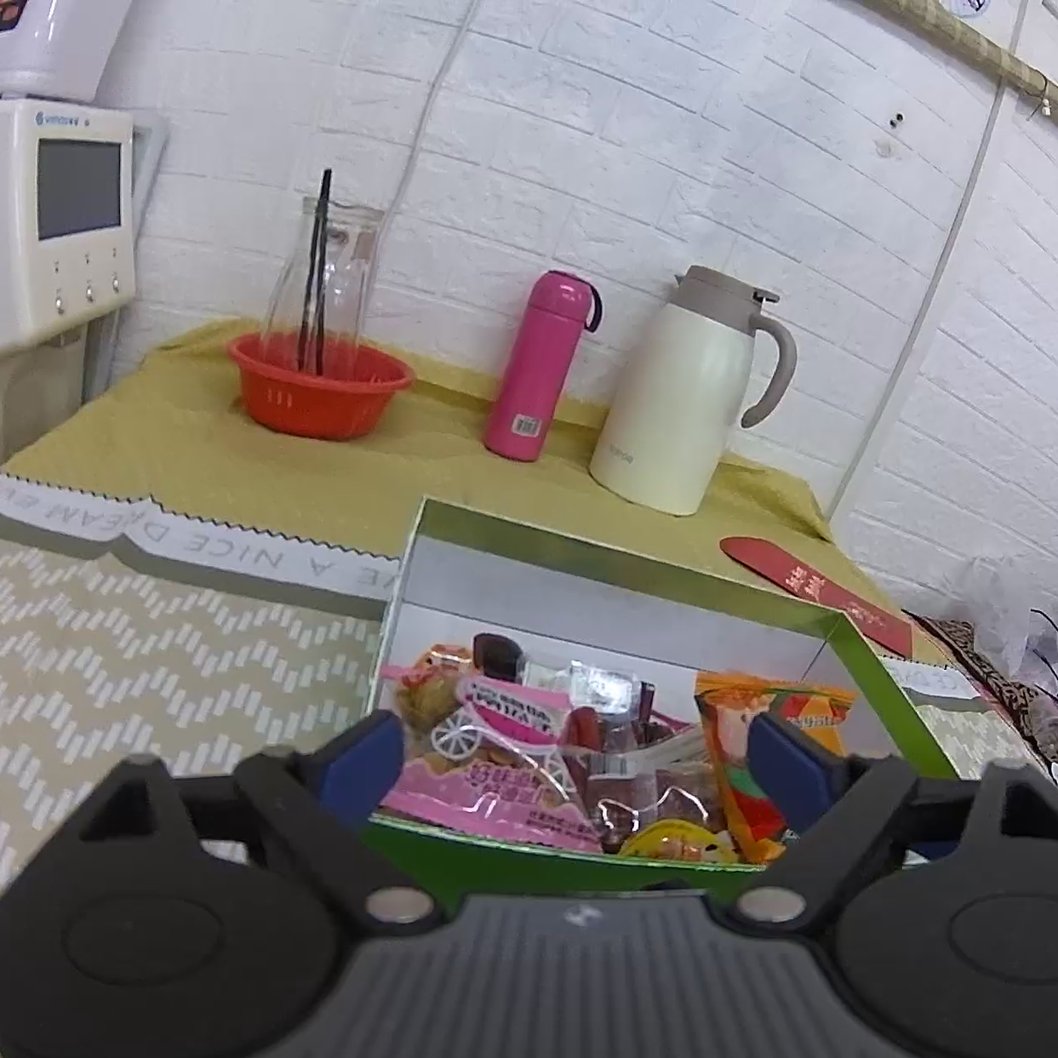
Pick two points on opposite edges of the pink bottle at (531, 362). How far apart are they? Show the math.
Real span ≈ 6.2 cm
Endpoints: (511, 353), (565, 377)
Span in the image = √((565 - 511)² + (377 - 353)²) = 59 px
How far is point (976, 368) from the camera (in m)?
0.795
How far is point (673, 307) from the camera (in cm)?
61.5
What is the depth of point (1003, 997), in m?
0.038
